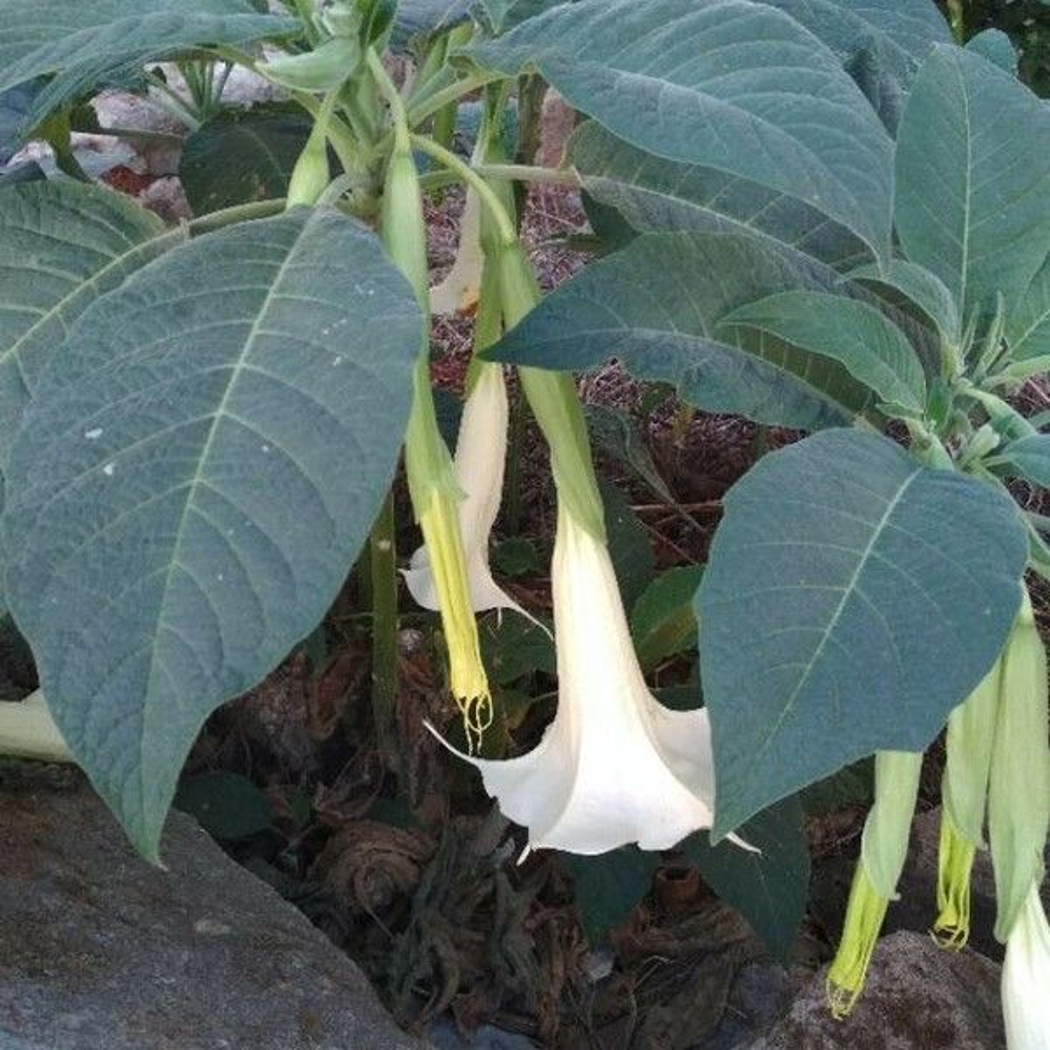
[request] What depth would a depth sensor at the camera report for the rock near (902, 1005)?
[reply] 133cm
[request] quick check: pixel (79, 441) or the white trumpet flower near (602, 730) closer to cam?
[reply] pixel (79, 441)
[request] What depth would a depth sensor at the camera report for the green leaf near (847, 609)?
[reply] 90cm
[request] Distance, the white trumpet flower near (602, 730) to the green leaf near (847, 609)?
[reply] 17cm
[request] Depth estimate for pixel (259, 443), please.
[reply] 87cm
